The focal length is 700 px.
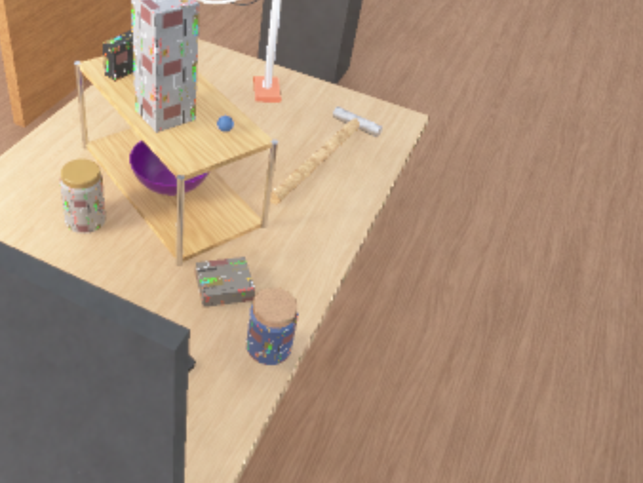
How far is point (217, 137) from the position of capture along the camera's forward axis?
3.728 ft

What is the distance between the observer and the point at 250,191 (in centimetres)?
135.1

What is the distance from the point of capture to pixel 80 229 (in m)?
1.194

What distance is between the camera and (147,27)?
3.297ft

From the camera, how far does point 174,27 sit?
1.007 meters

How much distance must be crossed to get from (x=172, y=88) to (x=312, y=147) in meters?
0.452

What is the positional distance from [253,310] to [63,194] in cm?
40.0

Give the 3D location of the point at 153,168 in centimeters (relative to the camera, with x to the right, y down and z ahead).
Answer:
(-32.4, -14.0, 132.6)

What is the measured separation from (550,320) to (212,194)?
1.175 metres

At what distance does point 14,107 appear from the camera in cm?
226.4

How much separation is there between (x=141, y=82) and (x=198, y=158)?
15.6cm

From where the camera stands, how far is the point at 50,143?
53.63 inches

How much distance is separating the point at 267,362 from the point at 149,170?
471mm

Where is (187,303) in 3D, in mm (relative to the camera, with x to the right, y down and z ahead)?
(-218, 100, 1141)

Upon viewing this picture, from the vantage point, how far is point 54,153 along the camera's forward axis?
1.344m

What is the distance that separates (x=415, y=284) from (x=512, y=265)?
1.081 feet

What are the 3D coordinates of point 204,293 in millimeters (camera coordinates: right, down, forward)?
(-187, 83, 1122)

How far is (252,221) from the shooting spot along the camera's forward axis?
1278 millimetres
